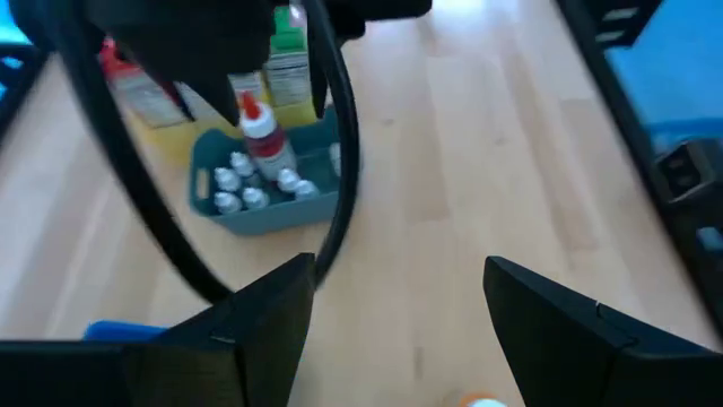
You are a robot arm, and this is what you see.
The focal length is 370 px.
The red-capped bottle has a depth from the camera of 0.317 m.
The longest visible dimension of the red-capped bottle is 0.075 m.
In reality, the red-capped bottle is 0.034 m wide.
From where the picture was taken, the white label at <287, 66> is about 0.330 m away.
The vector from the white label at <287, 66> to the red-capped bottle at <264, 136> has a length of 0.069 m.
